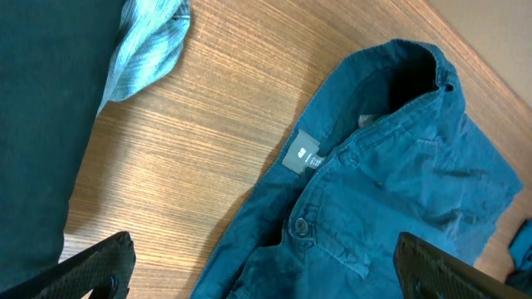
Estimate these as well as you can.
Are my finger tips less than 70 millimeters off from the blue fabric at 155,19?
(A) No
(B) Yes
Answer:
A
